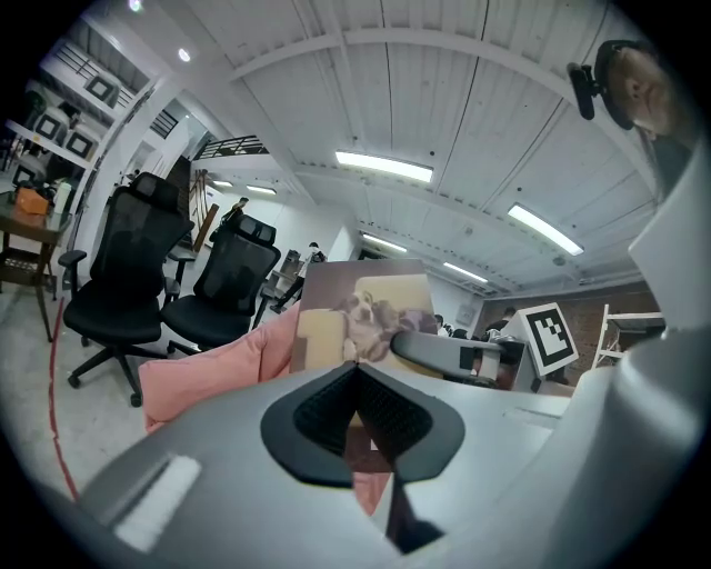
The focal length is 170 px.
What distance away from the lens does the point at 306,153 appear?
259.3 centimetres

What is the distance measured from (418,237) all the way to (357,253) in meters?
2.091

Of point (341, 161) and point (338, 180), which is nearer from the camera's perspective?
point (341, 161)

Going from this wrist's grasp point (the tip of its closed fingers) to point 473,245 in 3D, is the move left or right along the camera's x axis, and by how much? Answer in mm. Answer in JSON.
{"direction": "right", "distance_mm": 2662}

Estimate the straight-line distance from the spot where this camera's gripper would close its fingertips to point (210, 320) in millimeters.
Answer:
1163

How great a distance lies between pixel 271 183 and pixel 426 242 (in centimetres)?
462.8

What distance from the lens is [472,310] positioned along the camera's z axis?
4.912 metres

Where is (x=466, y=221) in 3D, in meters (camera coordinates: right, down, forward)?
(2.071, -1.133, 2.673)

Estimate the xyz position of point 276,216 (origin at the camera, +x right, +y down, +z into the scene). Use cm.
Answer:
(-220.0, -189.4, 433.8)

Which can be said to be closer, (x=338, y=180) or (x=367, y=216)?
(x=338, y=180)

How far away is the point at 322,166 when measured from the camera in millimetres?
2829

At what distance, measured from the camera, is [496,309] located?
14.325ft

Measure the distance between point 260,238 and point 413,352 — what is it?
142.9 centimetres

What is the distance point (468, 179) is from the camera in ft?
5.871

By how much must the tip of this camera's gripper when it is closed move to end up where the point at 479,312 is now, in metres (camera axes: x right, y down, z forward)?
(4.228, 0.959, 4.763)

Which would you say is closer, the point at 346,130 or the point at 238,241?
the point at 238,241

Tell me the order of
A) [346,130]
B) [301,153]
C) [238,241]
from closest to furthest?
1. [238,241]
2. [346,130]
3. [301,153]

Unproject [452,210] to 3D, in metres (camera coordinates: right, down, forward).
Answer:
(1.561, -1.145, 2.317)

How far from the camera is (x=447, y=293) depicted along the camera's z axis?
5.150 metres

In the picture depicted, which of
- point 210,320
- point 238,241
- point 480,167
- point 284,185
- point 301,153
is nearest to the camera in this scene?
point 210,320

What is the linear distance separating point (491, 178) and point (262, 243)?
2687 mm

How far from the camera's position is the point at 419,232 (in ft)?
12.830

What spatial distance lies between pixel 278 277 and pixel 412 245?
363.1 centimetres

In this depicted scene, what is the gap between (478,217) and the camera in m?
2.229

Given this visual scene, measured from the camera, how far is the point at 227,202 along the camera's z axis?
182.09 inches

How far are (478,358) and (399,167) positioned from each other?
6.974 ft

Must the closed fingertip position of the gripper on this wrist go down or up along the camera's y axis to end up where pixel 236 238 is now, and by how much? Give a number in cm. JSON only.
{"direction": "up", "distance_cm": 40.2}
